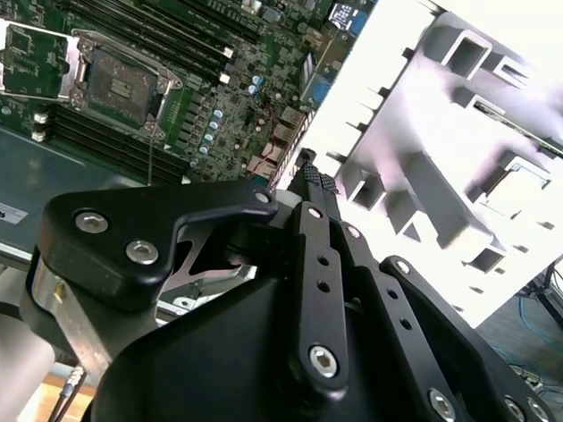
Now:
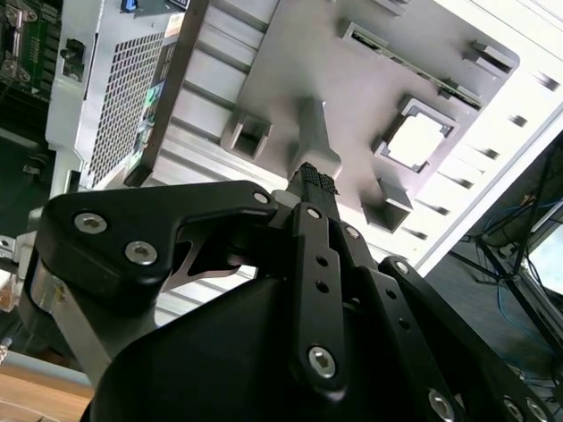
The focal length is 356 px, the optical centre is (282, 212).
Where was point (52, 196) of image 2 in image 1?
hidden
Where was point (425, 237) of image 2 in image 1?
[503, 272]
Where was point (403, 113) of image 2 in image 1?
[506, 168]
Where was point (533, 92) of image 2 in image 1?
out of view
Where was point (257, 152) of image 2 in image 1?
[374, 204]
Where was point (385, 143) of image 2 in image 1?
[485, 194]
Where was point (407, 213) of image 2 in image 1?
[502, 256]
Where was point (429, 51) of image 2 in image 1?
[535, 115]
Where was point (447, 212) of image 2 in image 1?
[526, 250]
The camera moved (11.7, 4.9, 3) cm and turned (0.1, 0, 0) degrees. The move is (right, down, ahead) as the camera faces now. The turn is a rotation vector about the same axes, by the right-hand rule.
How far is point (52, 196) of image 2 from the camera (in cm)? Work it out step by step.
In image 1: hidden, so can't triangulate
Depth ≈ 23.7 cm
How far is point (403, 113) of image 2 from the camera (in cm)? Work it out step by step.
In image 1: (506, 168)
Lens distortion: small
Corrected for the turn = (506, 168) rotated by (-0.1, 0, 0) degrees = (506, 169)
Shift in x = 506 - 403 = 103 px
Pixels from centre = 506 - 282 = 224 px
Depth = (focal length · move right - pixels from centre · move ahead) / shift = (356 · 11.7 - 224 · 3) / 103 = (4165.2 - 672) / 103 = 3493.2 / 103 = 33.9 cm
